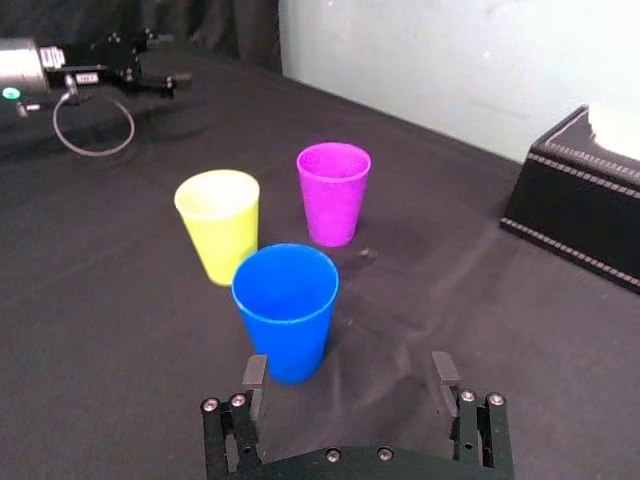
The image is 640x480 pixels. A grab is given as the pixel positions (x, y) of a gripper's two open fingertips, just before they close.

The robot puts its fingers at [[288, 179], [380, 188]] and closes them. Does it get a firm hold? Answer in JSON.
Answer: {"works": true}

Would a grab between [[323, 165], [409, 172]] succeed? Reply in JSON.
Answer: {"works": false, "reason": "slips"}

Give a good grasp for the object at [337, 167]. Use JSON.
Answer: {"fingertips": [[286, 187], [379, 191]]}

